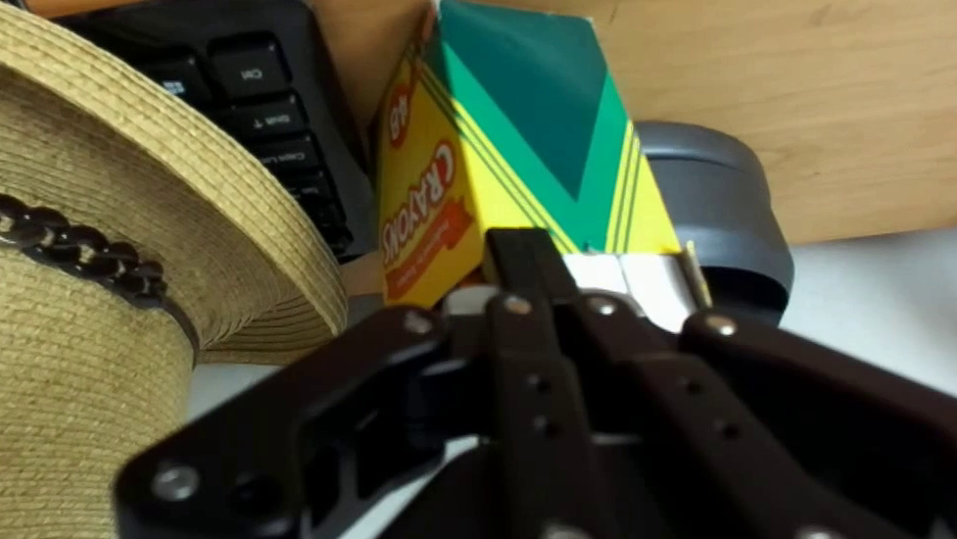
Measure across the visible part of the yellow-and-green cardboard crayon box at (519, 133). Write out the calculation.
Real size ≈ 8.0 cm
Endpoints: (377, 164), (625, 110)
Size in pixels = √((625 - 377)² + (164 - 110)²) = 254 px
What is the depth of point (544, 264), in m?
0.146
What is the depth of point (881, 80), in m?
0.275
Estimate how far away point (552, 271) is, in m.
0.143
